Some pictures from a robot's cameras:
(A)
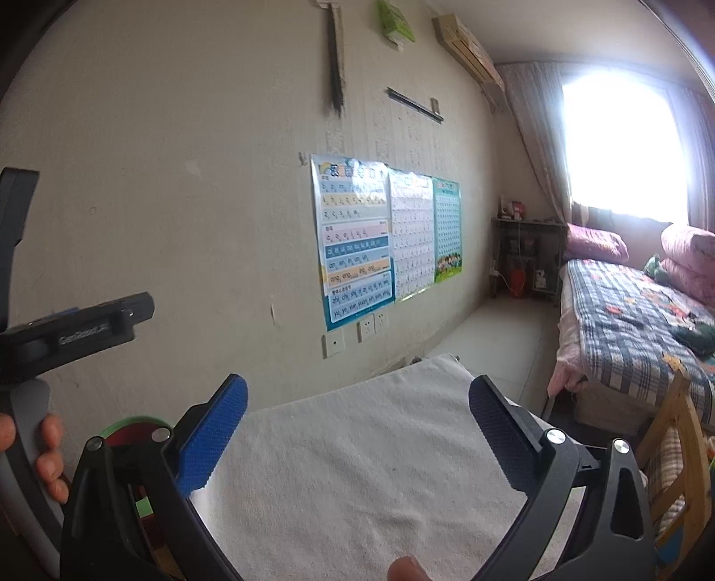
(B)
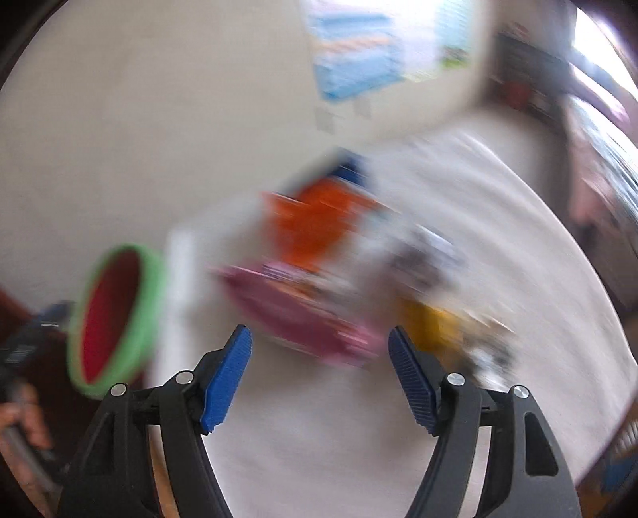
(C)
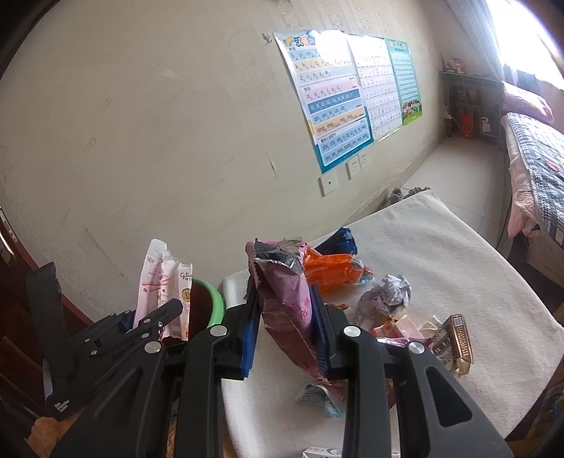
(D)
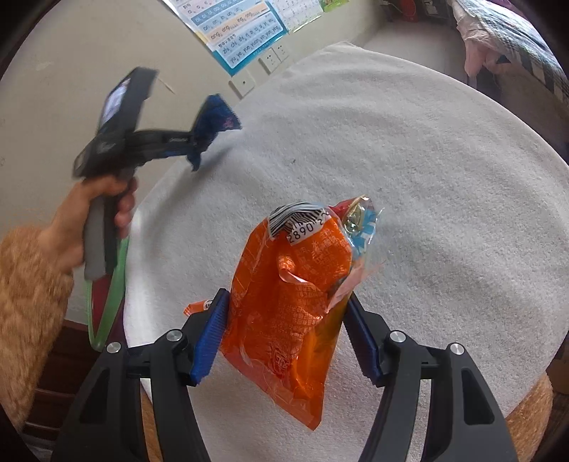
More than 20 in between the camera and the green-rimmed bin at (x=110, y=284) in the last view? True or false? False.
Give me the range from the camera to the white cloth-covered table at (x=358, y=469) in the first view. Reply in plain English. Looks like 12.9 in.
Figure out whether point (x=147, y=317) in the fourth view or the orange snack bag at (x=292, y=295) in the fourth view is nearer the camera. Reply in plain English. That would be the orange snack bag at (x=292, y=295) in the fourth view.
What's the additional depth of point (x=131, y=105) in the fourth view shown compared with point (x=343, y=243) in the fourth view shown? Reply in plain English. Just about 1.8 in.
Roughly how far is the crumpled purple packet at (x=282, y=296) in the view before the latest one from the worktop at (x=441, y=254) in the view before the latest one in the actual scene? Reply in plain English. Close to 15.1 in.
